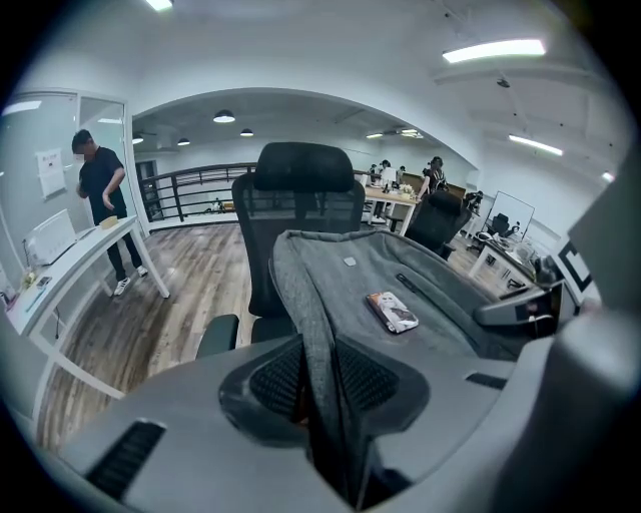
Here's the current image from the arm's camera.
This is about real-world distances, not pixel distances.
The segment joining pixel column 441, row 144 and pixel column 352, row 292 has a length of 508.4 cm.
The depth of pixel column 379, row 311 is 15.7 cm.
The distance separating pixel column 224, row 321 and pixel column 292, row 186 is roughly 48.4 cm.
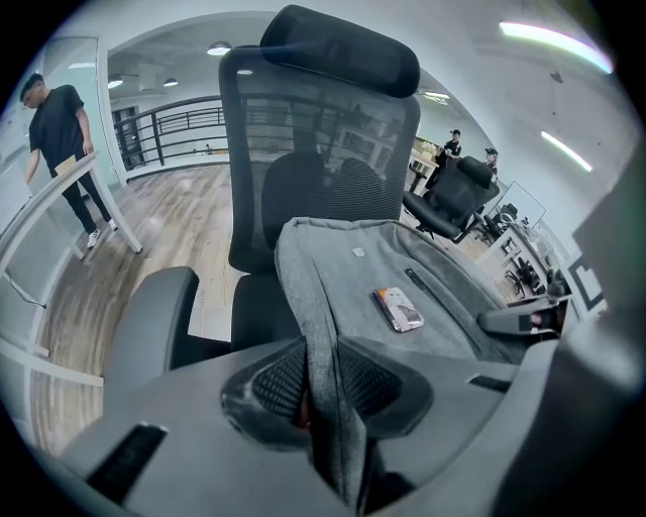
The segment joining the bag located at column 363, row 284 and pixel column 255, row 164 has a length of 29.6 cm.
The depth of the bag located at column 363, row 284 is 19.3 cm.
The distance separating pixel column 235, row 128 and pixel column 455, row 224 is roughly 155.4 cm.
